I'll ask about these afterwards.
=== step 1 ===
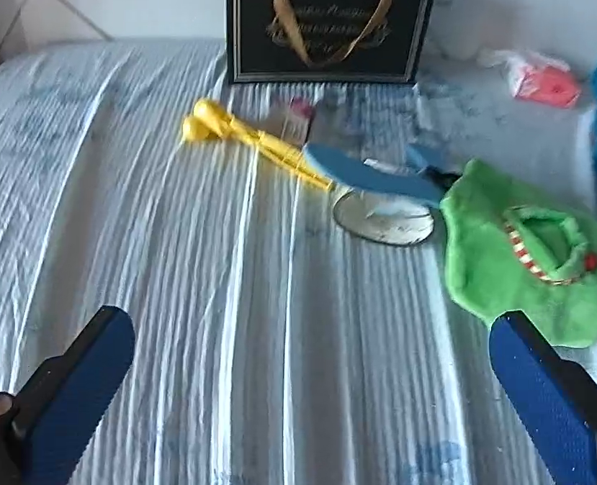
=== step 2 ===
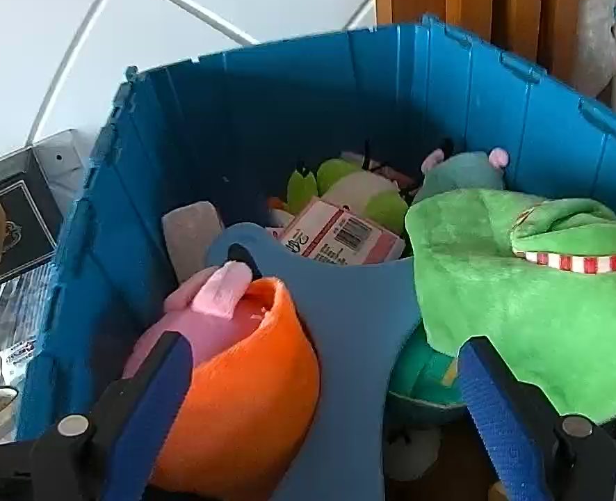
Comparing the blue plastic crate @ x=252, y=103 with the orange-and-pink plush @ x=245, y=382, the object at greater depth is the blue plastic crate.
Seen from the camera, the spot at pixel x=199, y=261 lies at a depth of 35.0 centimeters.
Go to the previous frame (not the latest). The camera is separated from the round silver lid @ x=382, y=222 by 43.1 centimeters.
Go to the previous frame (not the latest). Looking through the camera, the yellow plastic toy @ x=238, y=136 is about 47.7 centimeters away.
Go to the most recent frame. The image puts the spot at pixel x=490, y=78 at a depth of 37.7 centimeters.
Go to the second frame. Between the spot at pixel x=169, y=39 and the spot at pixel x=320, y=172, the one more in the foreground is the spot at pixel x=320, y=172.
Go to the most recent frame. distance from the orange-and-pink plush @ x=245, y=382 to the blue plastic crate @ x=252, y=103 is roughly 42.3 centimeters
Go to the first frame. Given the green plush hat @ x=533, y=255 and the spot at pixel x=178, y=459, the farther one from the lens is the green plush hat @ x=533, y=255.
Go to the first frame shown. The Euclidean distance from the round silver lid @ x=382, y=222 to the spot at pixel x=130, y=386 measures 27.5 centimeters.
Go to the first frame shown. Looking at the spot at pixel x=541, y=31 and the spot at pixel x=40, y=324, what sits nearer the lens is the spot at pixel x=40, y=324.
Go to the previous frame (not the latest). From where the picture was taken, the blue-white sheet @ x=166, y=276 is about 38.1 centimeters away.
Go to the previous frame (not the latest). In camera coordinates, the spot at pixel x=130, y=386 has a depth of 31.7 centimeters.
